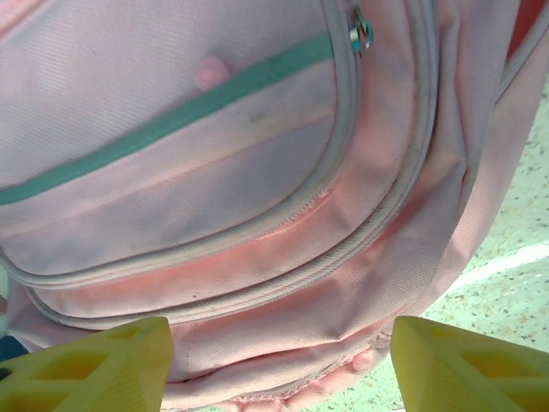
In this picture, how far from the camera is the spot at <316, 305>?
Roughly 13.9 centimeters.
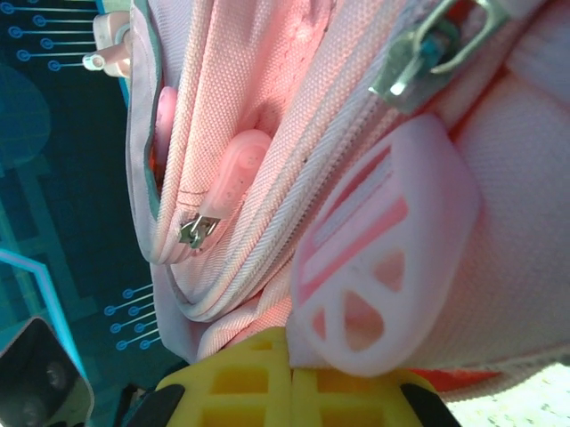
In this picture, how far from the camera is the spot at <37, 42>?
Roughly 58.6 centimeters.
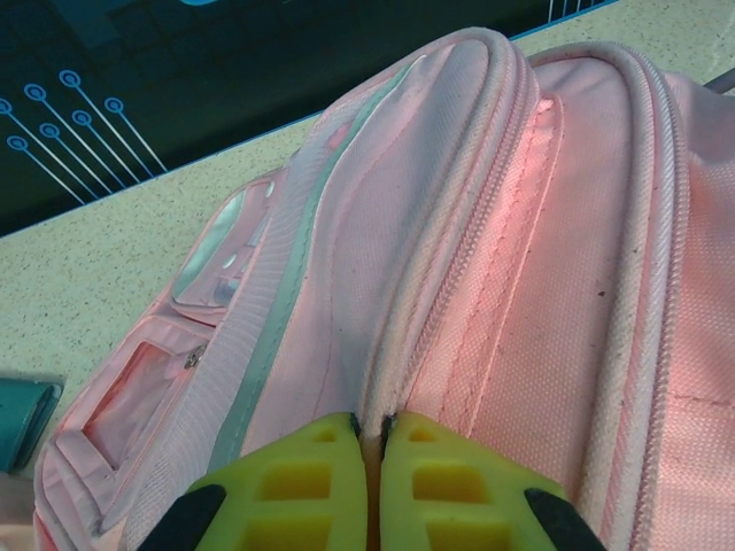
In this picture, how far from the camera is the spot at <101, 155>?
Roughly 50.7 centimeters.
